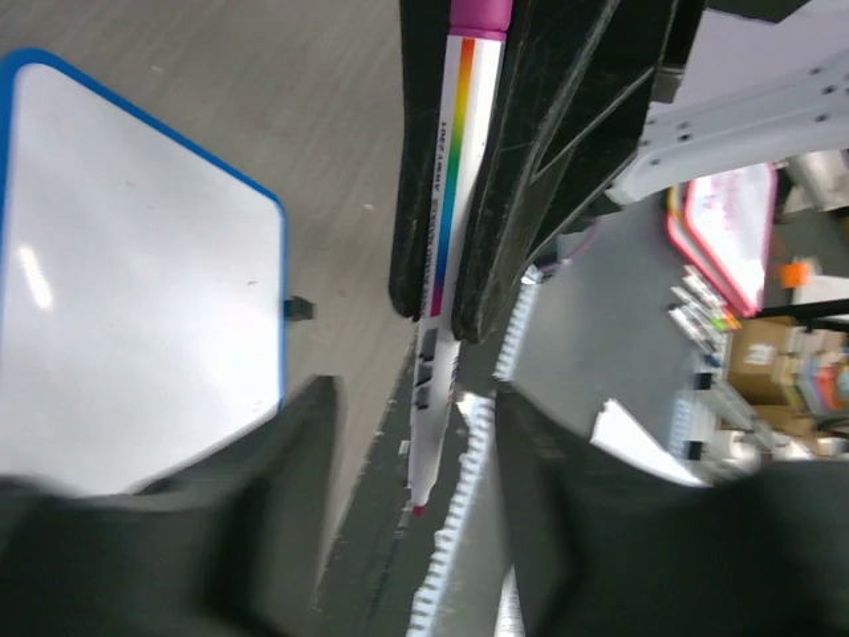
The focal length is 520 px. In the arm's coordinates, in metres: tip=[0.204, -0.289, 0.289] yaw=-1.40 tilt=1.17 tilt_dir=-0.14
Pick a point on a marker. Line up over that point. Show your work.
Marker: pixel (479, 20)
Going straight down, the gripper lands at: (218, 405)
Offset right in the picture: about -0.027 m (measured parallel to the ground, though from here the point appears right of the landing spot)
Offset up in the picture: about 0.065 m
Picture right, in the arm's axes = (cos(yaw), sin(yaw)) = (cos(-1.40), sin(-1.40)) = (0.170, -0.985)
Picture up, in the arm's axes = (-sin(yaw), cos(yaw)) = (0.985, 0.170)
Move = offset right * picture right + offset up * picture up = -0.027 * (0.170, -0.985) + 0.065 * (0.985, 0.170) = (0.059, 0.038) m
Goal = tip + move = (0.204, -0.289) + (0.059, 0.038) = (0.263, -0.251) m
Length of the move = sqrt(0.059^2 + 0.038^2) = 0.070 m
Lined up to begin with (within 0.02 m)? 0.070 >= 0.02, so no
